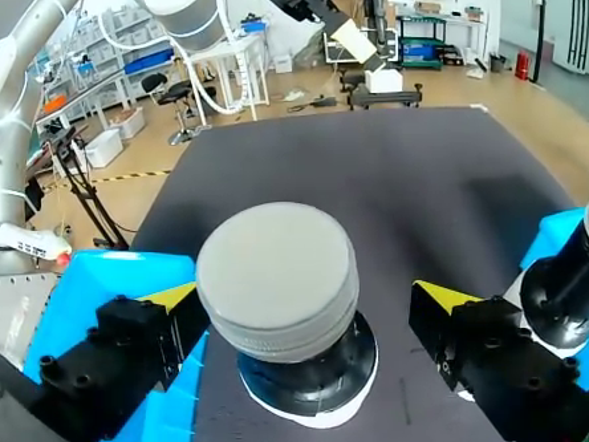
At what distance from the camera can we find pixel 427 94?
2.357 m

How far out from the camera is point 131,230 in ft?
5.087

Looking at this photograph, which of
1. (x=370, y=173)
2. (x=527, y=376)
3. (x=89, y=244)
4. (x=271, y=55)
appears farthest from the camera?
(x=271, y=55)

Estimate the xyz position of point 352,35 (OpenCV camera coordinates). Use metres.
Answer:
(0.049, -0.167, 0.209)

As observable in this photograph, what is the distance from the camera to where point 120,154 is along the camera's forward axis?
2.359 metres

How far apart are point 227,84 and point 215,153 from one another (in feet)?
7.798

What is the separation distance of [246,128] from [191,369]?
0.481m

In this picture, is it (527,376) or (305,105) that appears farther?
(305,105)

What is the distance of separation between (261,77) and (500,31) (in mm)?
3890

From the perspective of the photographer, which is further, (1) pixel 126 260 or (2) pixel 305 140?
(2) pixel 305 140

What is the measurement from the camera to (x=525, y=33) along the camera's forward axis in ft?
7.315

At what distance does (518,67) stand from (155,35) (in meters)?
5.205

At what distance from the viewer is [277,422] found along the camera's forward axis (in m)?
0.186

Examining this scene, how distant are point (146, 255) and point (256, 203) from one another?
18.0 centimetres

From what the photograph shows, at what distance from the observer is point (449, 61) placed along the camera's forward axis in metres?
3.044

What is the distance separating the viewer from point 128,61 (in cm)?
327.5

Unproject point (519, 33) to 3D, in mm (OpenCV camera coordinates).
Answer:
(3237, -2637, 2372)

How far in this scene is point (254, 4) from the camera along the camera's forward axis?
9.665ft

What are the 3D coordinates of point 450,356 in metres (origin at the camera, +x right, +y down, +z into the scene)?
(0.043, 0.041, 0.065)

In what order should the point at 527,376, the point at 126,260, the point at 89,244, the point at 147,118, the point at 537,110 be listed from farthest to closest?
the point at 147,118, the point at 537,110, the point at 89,244, the point at 126,260, the point at 527,376

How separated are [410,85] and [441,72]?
0.816 meters

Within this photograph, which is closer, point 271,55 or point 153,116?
point 153,116

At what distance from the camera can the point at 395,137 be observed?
46.7cm
